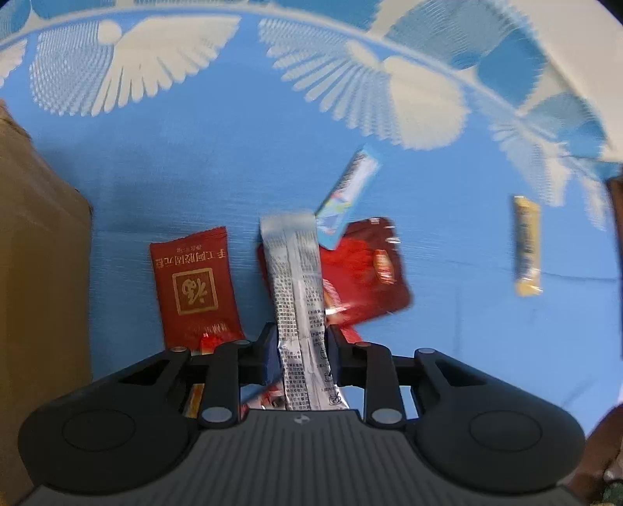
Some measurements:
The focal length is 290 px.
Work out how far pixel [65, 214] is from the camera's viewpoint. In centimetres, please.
Depth: 13.7cm.
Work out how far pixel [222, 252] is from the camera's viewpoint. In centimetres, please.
Depth: 19.1cm.
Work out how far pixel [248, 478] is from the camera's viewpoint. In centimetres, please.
Depth: 4.0cm.
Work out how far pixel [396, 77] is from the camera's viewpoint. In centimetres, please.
Depth: 27.1cm.
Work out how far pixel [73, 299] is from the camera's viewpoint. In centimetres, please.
Depth: 14.2cm.
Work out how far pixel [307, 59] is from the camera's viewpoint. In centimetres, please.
Depth: 24.3cm.
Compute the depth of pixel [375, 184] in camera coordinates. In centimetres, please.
It's 23.5cm away.
